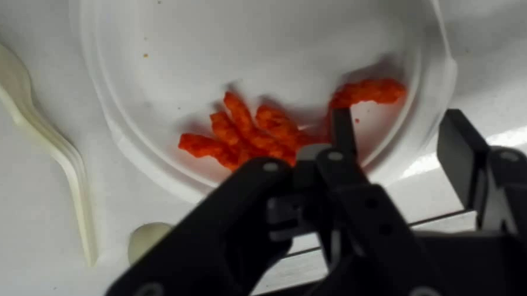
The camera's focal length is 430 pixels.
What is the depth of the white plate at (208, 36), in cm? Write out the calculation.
True size: about 14.6 cm
Edge pixels: (83, 49), (438, 13)
Size in pixels = sqrt((438 - 83)^2 + (49 - 13)^2) = 357 px
Distance = focal length * true size / size in pixels = 430 * 14.6 / 357 = 17.6 cm
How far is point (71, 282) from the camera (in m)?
0.239
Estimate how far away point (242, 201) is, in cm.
10.4
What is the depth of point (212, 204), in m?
0.104
